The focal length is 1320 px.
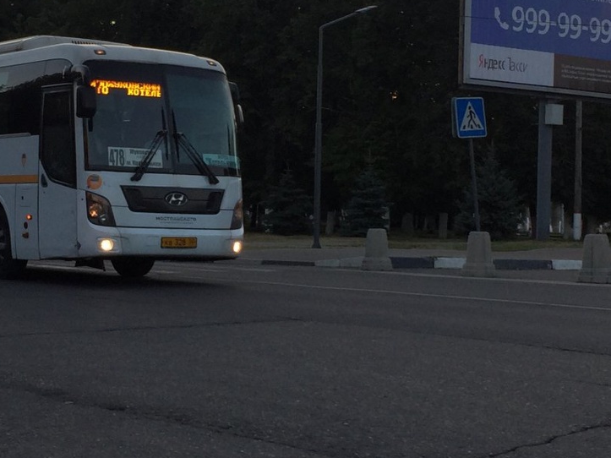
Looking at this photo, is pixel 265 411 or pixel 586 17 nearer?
pixel 265 411

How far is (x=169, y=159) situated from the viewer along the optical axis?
17.4 meters

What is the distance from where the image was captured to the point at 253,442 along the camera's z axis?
6.56 metres

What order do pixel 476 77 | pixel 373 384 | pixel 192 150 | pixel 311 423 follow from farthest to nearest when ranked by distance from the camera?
pixel 476 77
pixel 192 150
pixel 373 384
pixel 311 423

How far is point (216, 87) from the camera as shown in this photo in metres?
18.4

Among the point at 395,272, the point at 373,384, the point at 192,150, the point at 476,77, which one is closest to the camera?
the point at 373,384

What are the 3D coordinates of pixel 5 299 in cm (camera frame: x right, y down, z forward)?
(-334, 79, 1449)

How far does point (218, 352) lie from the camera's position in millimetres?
9877

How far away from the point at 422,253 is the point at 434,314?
18109 millimetres

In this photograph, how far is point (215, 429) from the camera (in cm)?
686

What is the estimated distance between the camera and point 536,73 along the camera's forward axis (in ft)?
126

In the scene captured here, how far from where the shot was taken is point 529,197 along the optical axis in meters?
67.4

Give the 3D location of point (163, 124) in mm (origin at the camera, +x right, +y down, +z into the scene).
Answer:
(-1900, -1399, 17547)

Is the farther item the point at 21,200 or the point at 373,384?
the point at 21,200

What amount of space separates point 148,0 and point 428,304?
219 feet

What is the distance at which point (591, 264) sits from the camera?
69.0 feet

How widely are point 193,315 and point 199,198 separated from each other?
195 inches

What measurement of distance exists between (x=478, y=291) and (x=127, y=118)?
5134 mm

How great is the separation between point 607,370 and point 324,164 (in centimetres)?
5789

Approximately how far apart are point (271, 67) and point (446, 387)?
59.5m

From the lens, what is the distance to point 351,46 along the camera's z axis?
63.5m

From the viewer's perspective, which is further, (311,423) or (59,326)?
(59,326)

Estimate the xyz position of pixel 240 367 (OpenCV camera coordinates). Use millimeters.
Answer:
(-452, 961, 9140)
